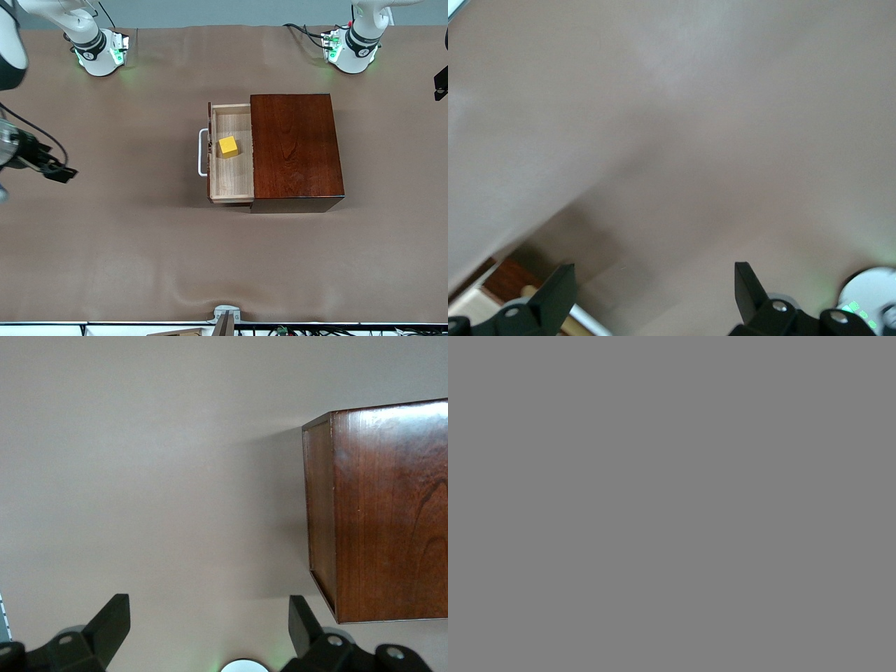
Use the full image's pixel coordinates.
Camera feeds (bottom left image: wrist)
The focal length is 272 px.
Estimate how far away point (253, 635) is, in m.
0.70
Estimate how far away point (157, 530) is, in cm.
66.3
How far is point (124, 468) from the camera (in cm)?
64.1
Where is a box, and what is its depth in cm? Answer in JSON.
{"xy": [381, 511], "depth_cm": 41.1}
